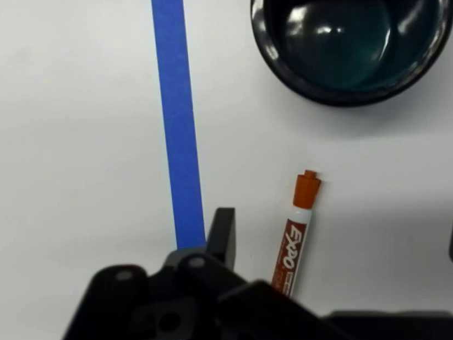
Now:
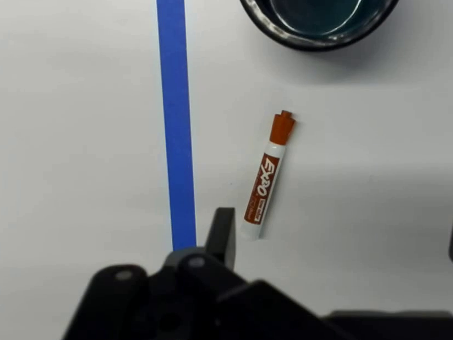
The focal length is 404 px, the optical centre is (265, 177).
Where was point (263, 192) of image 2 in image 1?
[290, 264]
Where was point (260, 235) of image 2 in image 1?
hidden
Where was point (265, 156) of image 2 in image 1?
[289, 222]
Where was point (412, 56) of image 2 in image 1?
[446, 101]
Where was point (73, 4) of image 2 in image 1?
[65, 69]
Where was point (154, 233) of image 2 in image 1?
hidden
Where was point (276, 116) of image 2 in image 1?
[299, 177]
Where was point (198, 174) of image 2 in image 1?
hidden
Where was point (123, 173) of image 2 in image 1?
[126, 252]
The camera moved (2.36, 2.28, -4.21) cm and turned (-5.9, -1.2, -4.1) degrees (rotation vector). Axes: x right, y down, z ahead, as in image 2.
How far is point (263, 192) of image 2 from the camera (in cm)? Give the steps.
Same point in image 1: (290, 264)
Lens distortion: small
With the camera's turn undone = (290, 264) rotated by (5.9, 1.2, 4.1) degrees = (293, 223)
Parallax in y = 223 - 192 = 31 px
Pixels from centre = 223 - 177 = 46 px
Depth = (focal length * move down - pixels from centre * move ahead) / parallax = (404 * 2.28 - 46 * (-4.21)) / 31 = (921.12 - (-193.66)) / 31 = 1114.78 / 31 = 36.0 cm
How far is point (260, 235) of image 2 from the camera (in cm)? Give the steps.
Same point in image 1: hidden, so can't triangulate
Estimated depth: about 37.8 cm
